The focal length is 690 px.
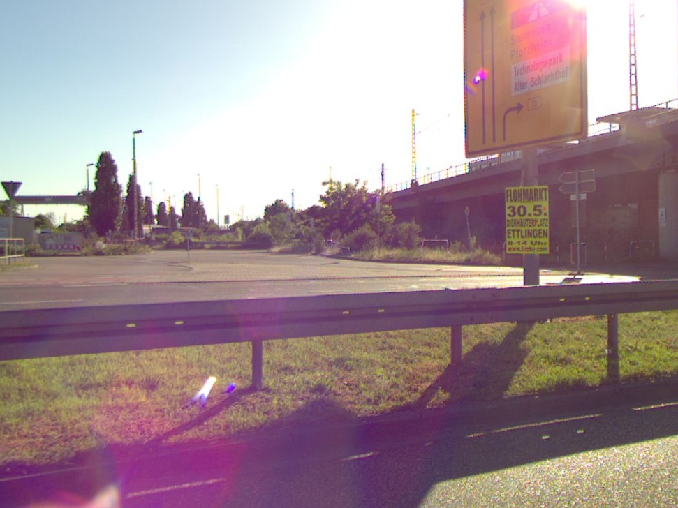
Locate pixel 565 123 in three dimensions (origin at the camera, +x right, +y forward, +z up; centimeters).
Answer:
(291, 870, 161)

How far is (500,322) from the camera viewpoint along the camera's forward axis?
27.1 feet

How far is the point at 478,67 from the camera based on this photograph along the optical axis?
10.2 m

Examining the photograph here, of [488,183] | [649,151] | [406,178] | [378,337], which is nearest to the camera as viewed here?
[378,337]

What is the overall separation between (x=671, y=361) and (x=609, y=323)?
3.12 ft

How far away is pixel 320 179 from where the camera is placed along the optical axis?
62.6 metres

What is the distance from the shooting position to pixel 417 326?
775 centimetres

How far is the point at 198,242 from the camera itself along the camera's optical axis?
259ft

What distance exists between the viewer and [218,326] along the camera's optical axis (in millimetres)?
4945

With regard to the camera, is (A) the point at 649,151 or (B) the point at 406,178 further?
(B) the point at 406,178

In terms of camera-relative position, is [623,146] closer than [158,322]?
No

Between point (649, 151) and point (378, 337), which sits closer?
point (378, 337)

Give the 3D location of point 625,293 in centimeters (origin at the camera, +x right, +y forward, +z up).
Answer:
(289, 689, -38)

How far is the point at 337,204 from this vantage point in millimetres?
61256

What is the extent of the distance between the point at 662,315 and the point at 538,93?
10.8ft

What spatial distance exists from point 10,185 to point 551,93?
24.8m

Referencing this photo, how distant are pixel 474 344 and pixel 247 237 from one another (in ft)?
238

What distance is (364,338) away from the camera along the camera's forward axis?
23.7 feet

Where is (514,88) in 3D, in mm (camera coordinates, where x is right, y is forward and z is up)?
(2447, 9415, 2209)

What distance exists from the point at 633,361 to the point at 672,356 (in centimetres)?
51

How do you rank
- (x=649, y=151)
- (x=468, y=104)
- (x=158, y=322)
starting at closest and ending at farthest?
(x=158, y=322) < (x=468, y=104) < (x=649, y=151)

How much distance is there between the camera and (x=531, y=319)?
27.7ft

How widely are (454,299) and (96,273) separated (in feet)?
48.6
